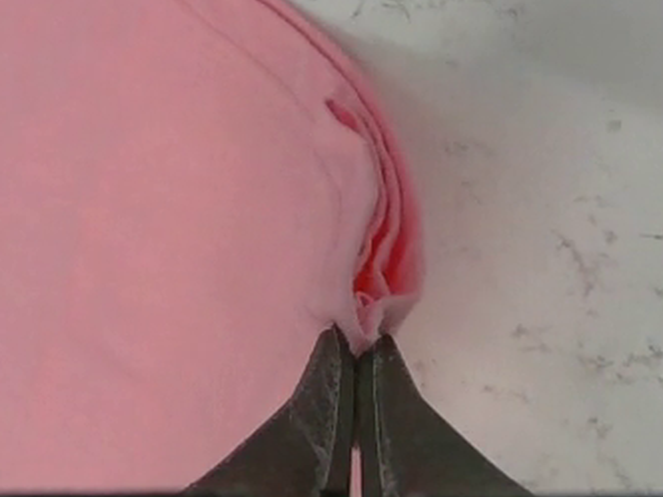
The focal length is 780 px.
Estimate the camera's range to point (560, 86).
Close to 20.3 cm.
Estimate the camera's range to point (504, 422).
Close to 24.0 cm.
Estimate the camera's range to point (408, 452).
Close to 8.8 cm.
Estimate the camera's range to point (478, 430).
Close to 24.7 cm.
